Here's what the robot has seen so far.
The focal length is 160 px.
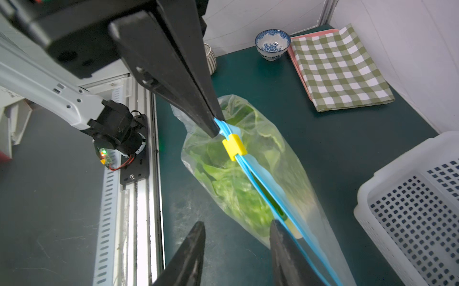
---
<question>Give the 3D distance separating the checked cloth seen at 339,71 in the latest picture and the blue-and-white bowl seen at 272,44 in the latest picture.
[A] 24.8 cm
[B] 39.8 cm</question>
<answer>[A] 24.8 cm</answer>
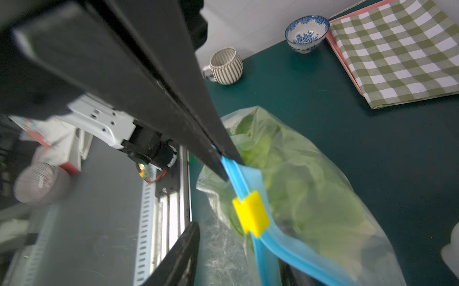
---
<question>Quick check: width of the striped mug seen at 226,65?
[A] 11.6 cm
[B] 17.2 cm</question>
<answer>[A] 11.6 cm</answer>
